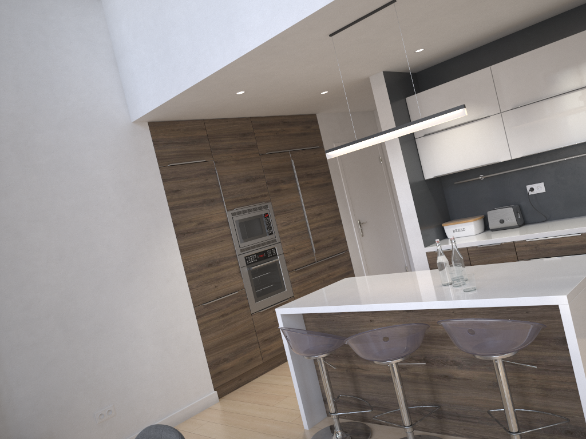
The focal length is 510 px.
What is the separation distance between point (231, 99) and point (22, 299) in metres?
2.21

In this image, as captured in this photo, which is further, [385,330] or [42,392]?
[42,392]

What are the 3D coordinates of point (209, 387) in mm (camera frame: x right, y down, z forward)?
(-718, 1449, 4379)

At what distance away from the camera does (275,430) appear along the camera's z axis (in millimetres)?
3555

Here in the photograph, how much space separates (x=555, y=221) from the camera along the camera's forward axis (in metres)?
4.30

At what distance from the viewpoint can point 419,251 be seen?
4.67m

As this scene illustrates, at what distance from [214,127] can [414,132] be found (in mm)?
1900

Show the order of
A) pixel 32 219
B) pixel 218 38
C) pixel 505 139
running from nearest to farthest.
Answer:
pixel 218 38 < pixel 32 219 < pixel 505 139

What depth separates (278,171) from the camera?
17.6ft

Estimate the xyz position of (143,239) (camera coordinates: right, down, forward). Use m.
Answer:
(-1.22, 0.16, 4.16)

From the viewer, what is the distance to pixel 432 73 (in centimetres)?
490

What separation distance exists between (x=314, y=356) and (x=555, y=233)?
213 cm

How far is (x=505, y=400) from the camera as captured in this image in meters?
2.35

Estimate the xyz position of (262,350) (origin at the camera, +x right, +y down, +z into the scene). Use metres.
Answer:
(-0.29, 1.25, 4.85)

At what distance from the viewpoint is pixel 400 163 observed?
464 centimetres

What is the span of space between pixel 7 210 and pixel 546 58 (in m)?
4.11

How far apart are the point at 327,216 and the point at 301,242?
56 centimetres

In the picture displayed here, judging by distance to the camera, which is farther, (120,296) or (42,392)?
(120,296)

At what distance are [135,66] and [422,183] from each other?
2.72 metres

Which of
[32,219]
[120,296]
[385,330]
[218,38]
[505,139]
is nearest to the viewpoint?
[385,330]

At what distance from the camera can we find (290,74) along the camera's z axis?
395 cm

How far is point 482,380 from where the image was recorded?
2.71m

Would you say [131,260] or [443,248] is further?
[443,248]
